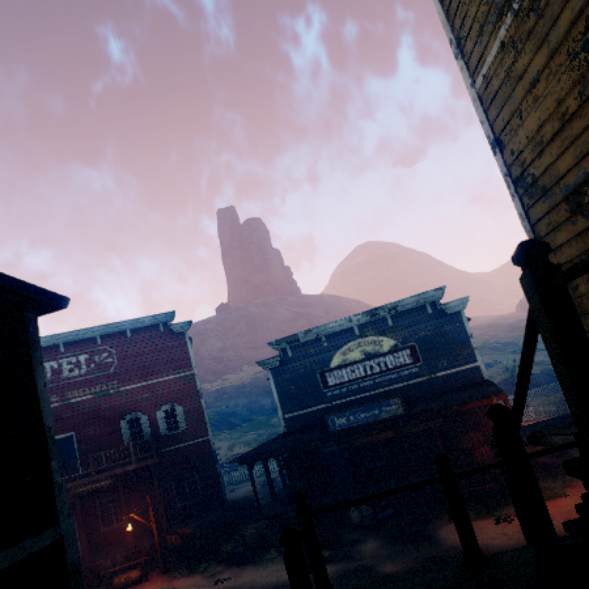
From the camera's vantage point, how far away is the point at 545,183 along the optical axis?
5176 mm

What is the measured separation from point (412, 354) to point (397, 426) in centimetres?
389

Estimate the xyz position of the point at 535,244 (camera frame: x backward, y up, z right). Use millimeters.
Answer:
(-2285, 256, 1277)

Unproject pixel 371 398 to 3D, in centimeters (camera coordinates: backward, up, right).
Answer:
(-2019, -514, 373)

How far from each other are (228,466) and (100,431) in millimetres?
21791

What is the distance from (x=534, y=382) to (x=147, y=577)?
40361mm

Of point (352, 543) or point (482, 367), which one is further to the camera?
point (482, 367)

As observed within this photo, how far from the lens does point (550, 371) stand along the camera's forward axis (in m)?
44.8

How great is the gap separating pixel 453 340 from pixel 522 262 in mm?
18718

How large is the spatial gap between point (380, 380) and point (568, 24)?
1744cm

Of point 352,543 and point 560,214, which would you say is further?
point 352,543

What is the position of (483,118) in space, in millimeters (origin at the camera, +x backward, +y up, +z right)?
(-6121, 2407, 2616)

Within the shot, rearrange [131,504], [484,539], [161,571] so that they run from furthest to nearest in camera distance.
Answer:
[131,504]
[161,571]
[484,539]

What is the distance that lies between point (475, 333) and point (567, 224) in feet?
267

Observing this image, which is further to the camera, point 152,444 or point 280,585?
point 152,444

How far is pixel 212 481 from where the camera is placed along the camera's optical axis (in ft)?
76.2

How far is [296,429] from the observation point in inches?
814

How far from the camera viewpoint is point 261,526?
17206mm

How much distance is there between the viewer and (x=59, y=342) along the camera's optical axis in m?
23.5

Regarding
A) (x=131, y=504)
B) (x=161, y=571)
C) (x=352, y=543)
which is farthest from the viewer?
(x=131, y=504)

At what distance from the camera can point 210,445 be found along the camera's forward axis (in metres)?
23.8

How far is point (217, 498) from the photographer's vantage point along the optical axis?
23003 millimetres

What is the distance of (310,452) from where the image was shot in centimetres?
2021
